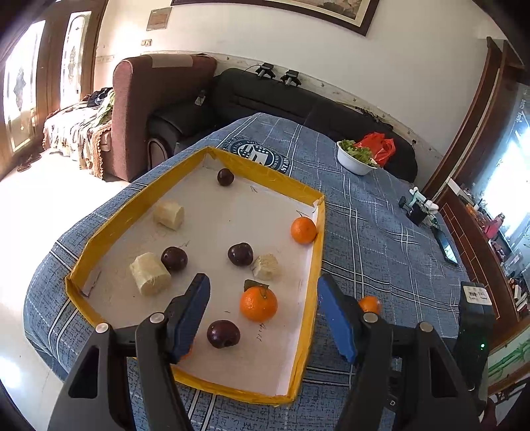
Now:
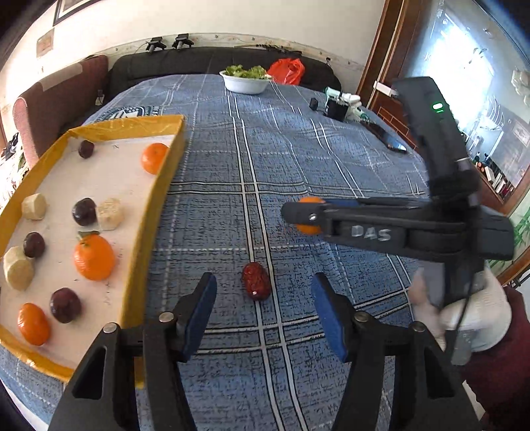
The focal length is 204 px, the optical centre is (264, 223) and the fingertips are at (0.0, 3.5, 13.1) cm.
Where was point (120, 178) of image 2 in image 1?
[266, 230]
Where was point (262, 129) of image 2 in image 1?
[368, 223]
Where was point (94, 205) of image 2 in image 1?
[251, 252]
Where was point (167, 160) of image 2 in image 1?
[320, 244]
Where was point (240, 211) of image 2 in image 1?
[352, 296]
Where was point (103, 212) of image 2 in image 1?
[265, 265]
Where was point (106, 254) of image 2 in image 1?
[273, 307]
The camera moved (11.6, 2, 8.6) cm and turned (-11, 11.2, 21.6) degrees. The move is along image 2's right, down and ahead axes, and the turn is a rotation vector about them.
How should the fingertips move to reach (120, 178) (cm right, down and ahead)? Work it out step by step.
Match in image 1: (266, 230)
Lens distortion: too large to triangulate
Depth ~ 19.9 cm
Right of the camera ~ -17.6 cm
Down from the camera ~ -5.4 cm
Offset = (right, down, depth) - fingertips = (-17.6, -5.4, 19.9) - (0.0, 3.5, 13.1) = (-17.6, -8.9, 6.8) cm
Between the fingers? no
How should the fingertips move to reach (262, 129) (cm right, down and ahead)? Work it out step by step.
Match in image 1: (368, 223)
Lens distortion: too large to triangulate
Depth ~ 31.4 cm
Right of the camera ~ -0.4 cm
Down from the camera ~ -15.6 cm
Offset = (right, down, depth) - fingertips = (-0.4, -15.6, 31.4) - (0.0, 3.5, 13.1) = (-0.4, -19.1, 18.3) cm
Between the fingers? no
